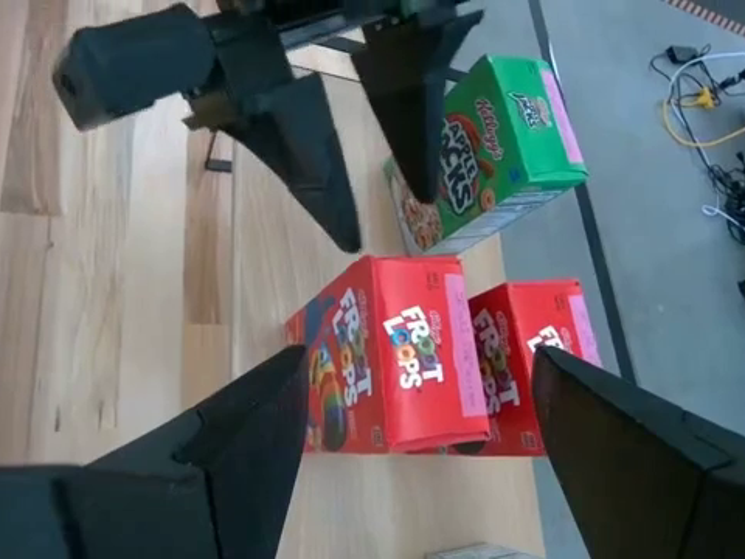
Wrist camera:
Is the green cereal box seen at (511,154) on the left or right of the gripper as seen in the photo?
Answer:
Right.
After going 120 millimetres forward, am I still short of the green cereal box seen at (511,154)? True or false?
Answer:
True.
